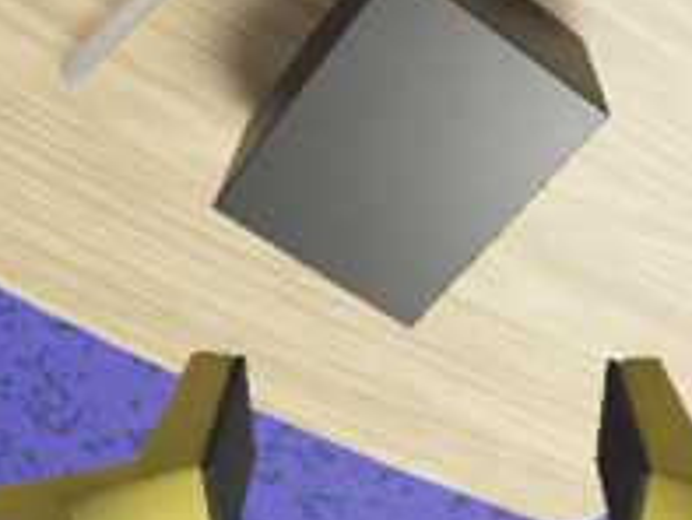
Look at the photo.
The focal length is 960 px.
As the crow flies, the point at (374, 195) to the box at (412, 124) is 0.022m.
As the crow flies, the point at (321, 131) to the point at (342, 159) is 0.009m.
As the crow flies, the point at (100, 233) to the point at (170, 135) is 0.047m.
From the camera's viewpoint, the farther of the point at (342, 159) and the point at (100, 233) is the point at (100, 233).
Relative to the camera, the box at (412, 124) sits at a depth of 0.224m.
